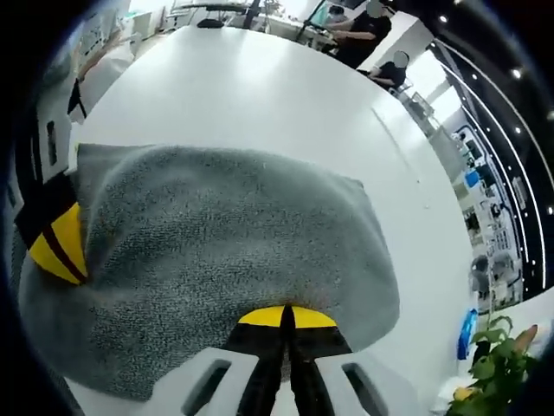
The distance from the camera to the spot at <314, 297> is 11.5 centimetres.
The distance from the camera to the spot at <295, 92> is 24.3 centimetres.
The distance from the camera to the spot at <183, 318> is 7.9 centimetres.
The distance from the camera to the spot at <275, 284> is 10.7 centimetres.
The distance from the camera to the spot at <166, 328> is 7.2 centimetres.
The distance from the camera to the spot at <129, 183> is 8.8 centimetres.
